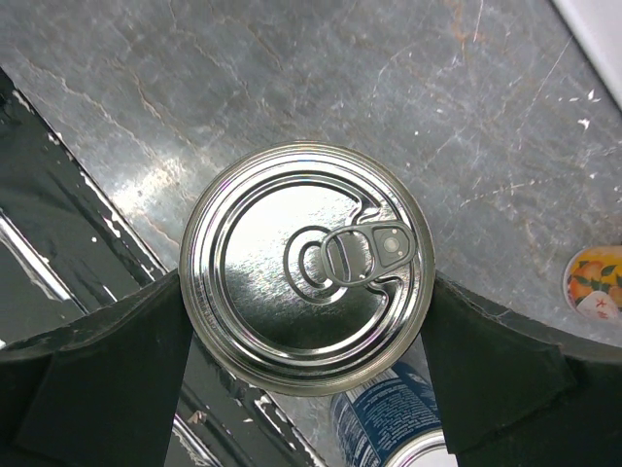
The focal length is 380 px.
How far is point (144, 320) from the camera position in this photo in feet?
0.320

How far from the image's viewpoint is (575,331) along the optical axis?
329mm

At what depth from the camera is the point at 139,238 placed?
274 millimetres

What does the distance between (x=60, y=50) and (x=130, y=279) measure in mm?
168

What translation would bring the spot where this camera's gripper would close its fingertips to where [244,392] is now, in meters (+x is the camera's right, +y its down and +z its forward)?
(-0.049, 0.103, 0.138)

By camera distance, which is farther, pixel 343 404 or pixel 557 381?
pixel 343 404

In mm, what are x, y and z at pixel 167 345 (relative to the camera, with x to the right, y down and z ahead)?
(-43, 33, 113)

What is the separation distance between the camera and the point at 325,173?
0.127 metres

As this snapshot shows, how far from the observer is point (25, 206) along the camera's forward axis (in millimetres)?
260

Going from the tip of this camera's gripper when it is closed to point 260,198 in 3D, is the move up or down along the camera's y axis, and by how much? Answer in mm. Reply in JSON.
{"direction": "up", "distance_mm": 29}

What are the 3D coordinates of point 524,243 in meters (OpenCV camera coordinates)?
(0.181, 0.008, 0.319)

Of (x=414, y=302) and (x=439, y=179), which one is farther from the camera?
(x=439, y=179)

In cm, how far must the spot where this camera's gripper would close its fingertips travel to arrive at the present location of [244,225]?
3.7

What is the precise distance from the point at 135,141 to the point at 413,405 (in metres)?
0.255

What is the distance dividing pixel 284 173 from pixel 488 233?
0.805 feet

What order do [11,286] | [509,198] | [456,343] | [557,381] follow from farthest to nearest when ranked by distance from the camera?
[509,198] → [11,286] → [456,343] → [557,381]

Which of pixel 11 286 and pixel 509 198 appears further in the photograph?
pixel 509 198

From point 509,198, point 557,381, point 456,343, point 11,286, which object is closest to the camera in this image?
point 557,381

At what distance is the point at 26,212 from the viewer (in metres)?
0.260

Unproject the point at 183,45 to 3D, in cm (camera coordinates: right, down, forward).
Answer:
(-9.3, -13.8, 27.5)

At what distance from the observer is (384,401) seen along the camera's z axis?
23.3 centimetres

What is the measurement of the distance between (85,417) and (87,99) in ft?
0.856

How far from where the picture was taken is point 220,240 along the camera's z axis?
125 mm

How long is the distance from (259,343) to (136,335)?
42 millimetres

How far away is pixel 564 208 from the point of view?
324 millimetres

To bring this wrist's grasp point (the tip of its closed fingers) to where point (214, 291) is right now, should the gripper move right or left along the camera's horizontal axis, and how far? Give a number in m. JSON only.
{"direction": "left", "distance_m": 0.030}

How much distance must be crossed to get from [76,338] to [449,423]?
10.3cm
